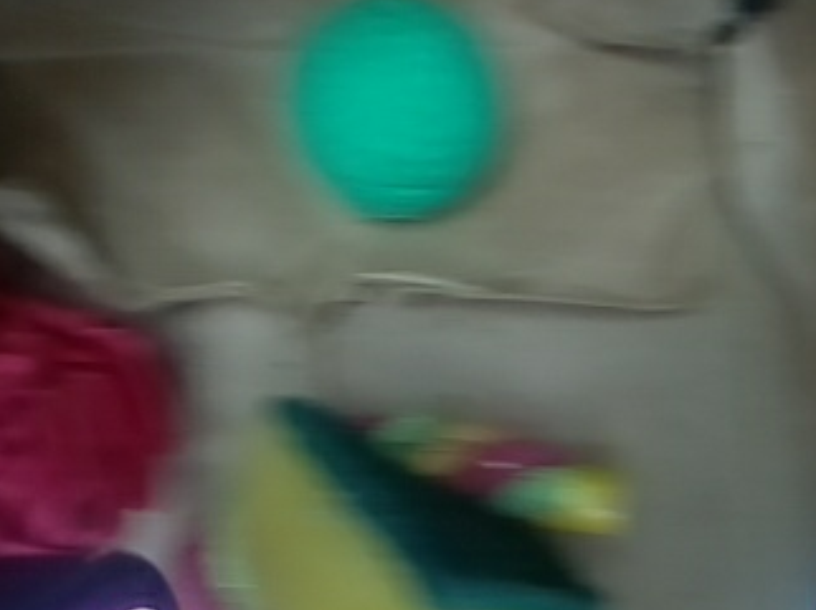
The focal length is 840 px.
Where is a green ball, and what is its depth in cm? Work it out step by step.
Pixel: (401, 130)
Opposite edges: (295, 107), (497, 107)
Size in pixels = 497 - 295 = 202 px
Physical size ≈ 3.5 cm
Depth = focal length * physical size / size in pixels = 840 * 3.5 / 202 = 14.6 cm
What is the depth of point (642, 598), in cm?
16.8
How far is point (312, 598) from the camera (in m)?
0.118
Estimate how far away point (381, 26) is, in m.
0.142
